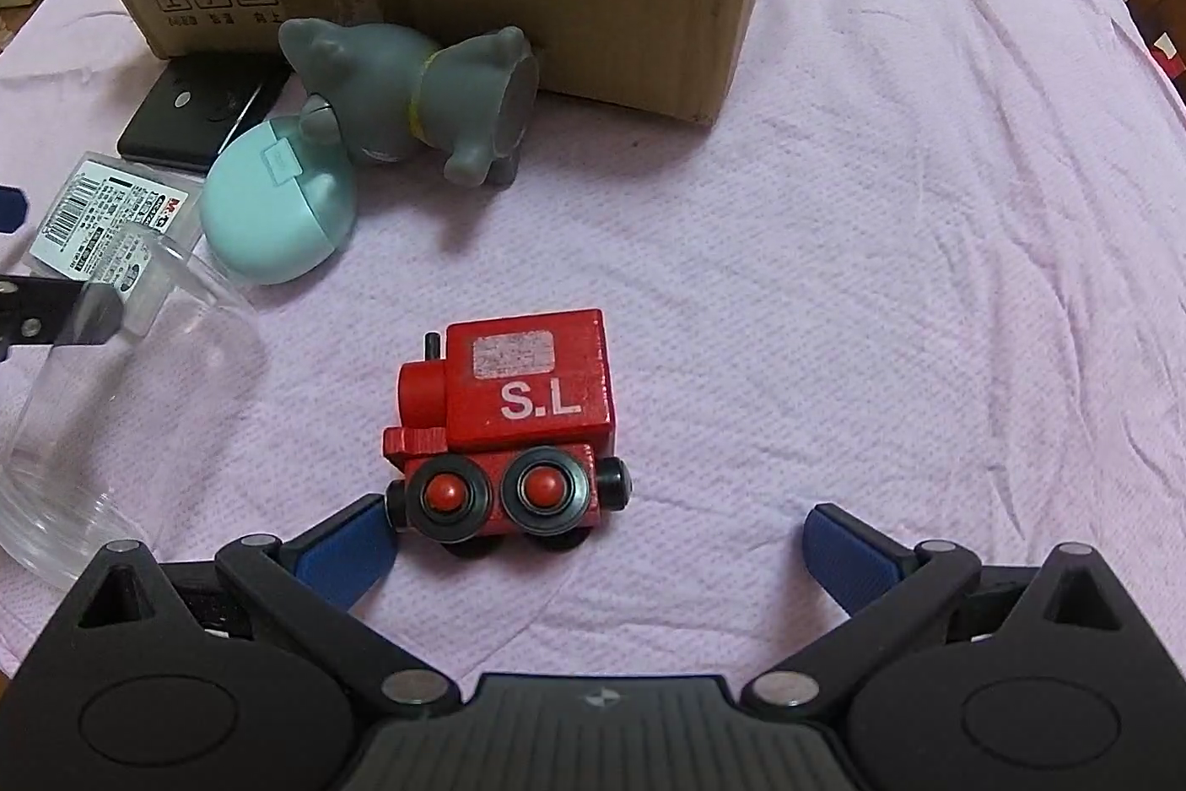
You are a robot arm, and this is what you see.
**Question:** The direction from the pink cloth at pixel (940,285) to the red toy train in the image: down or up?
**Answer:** Down.

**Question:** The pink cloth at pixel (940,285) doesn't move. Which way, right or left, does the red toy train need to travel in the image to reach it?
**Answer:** Right.

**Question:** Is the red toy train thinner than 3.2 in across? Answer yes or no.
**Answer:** Yes.

